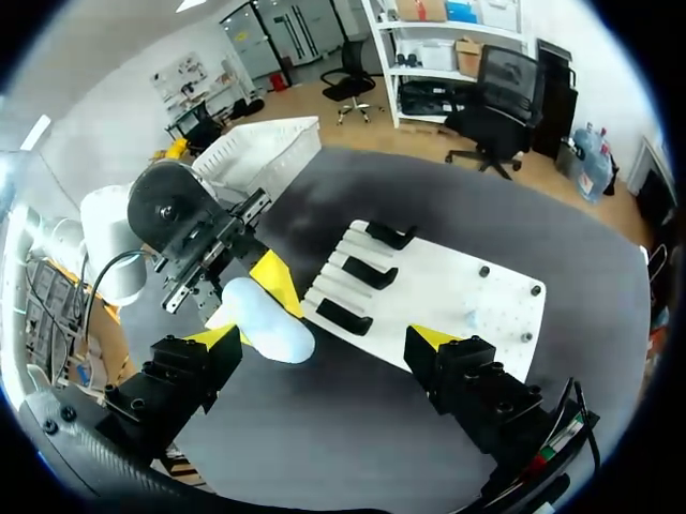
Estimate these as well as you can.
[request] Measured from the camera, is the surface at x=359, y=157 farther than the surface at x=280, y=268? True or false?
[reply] true
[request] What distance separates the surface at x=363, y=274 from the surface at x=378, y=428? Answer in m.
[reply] 0.182
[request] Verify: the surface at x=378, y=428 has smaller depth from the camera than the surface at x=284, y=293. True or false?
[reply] false
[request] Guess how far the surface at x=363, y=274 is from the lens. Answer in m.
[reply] 0.263
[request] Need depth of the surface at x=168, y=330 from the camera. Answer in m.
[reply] 0.338
